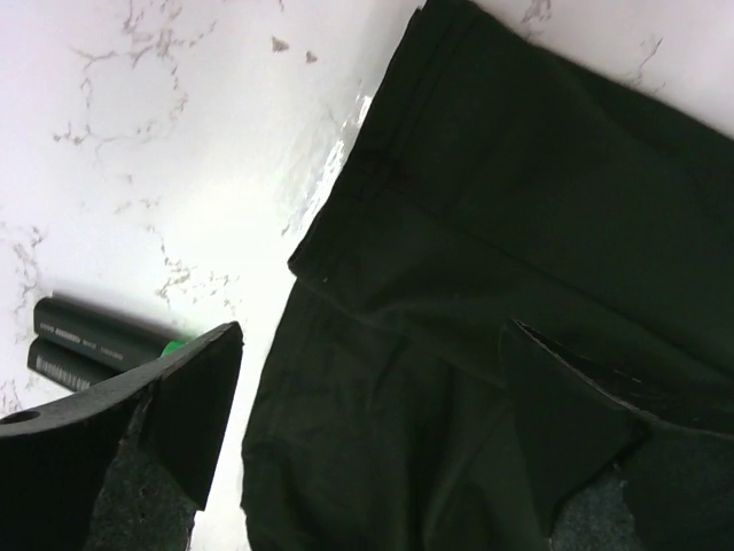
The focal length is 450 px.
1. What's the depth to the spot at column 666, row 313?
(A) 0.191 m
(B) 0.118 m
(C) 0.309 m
(A) 0.191 m
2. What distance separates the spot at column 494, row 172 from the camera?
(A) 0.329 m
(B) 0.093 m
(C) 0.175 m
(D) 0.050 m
(C) 0.175 m
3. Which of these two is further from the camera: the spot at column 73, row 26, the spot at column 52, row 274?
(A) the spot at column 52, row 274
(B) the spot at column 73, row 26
(A) the spot at column 52, row 274
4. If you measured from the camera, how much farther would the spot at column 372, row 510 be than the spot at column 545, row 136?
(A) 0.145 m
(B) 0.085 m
(B) 0.085 m
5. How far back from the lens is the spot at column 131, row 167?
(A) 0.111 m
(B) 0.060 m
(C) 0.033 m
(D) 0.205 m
(D) 0.205 m
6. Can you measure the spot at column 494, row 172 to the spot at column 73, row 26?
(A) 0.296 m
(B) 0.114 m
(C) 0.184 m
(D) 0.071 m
(C) 0.184 m
